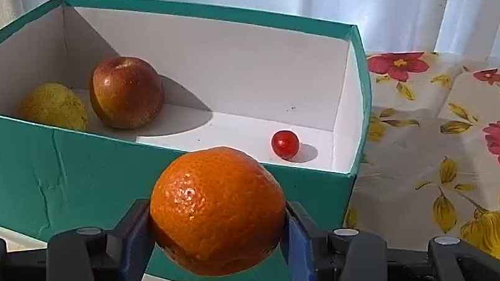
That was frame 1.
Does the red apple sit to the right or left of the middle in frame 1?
left
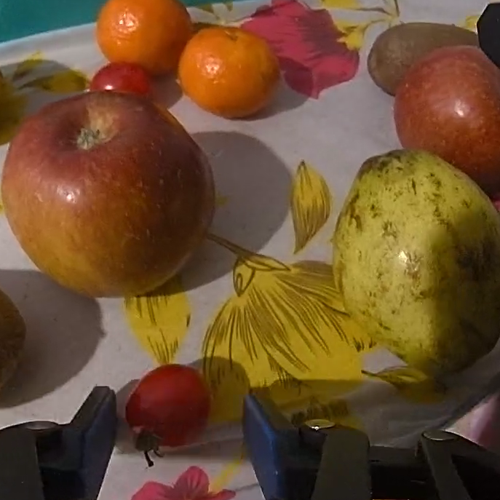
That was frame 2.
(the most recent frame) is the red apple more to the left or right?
left
